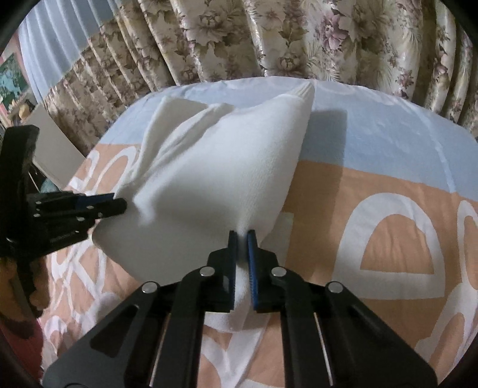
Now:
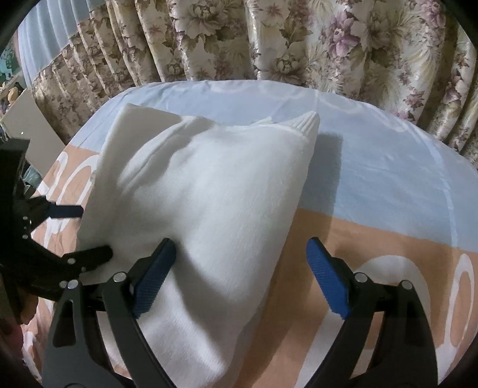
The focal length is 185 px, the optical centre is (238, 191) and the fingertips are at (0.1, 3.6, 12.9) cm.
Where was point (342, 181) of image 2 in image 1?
[341, 142]
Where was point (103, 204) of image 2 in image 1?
[148, 172]
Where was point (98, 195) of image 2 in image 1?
[144, 166]
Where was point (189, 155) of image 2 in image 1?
[218, 129]
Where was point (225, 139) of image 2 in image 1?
[244, 115]
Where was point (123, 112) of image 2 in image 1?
[165, 101]
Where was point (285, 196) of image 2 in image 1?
[290, 138]
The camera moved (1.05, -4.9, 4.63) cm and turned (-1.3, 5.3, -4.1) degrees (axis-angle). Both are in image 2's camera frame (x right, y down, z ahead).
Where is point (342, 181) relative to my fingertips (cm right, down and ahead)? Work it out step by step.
In image 1: (341, 142)
Lens distortion: too large to triangulate
Estimated depth ≈ 17.1 cm
Right of the camera ≈ 10.8 cm
Down from the camera ≈ -1.1 cm
From the fingertips = (right, down, depth) - fingertips = (10.8, -1.1, 17.1) - (0.1, 3.6, 12.9) = (10.7, -4.7, 4.2) cm
Would closing now pinch that exact spot? no
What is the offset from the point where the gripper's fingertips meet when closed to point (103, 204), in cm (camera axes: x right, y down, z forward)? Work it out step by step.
In image 1: (148, 172)
Lens distortion: too large to triangulate
Estimated depth ≈ 13.1 cm
Right of the camera ≈ -12.0 cm
Down from the camera ≈ 1.2 cm
From the fingertips = (right, down, depth) - fingertips = (-12.0, 1.2, 13.1) - (0.1, 3.6, 12.9) = (-12.1, -2.4, 0.2) cm
Would closing now pinch that exact spot? no
